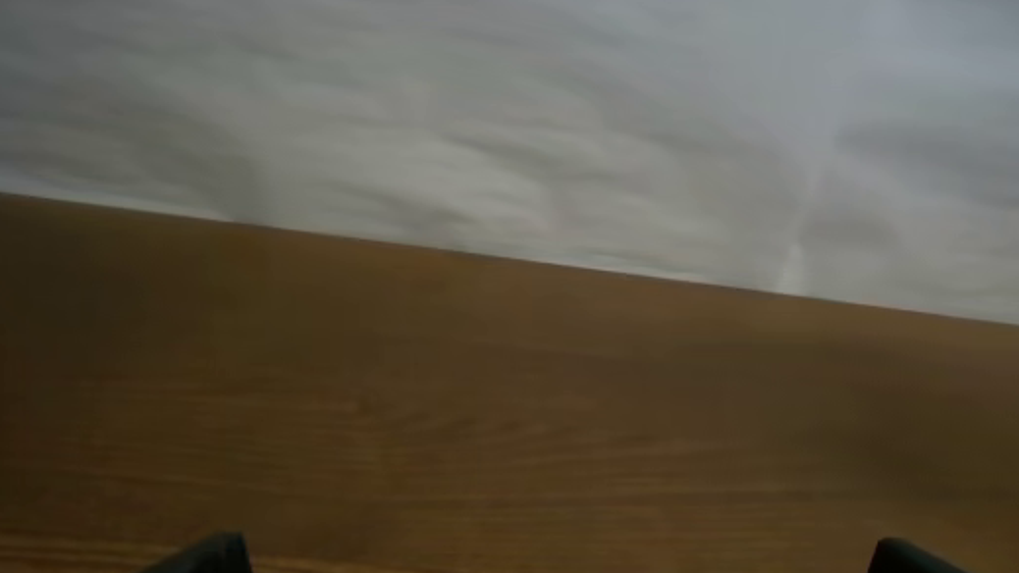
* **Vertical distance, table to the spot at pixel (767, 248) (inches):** 1.8
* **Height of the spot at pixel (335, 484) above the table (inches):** 0.0
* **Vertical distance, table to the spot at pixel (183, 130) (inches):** 3.4
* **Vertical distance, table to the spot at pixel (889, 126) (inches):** 7.0
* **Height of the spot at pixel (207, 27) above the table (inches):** 6.9
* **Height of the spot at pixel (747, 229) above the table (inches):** 2.5
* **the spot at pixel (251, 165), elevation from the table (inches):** 2.4
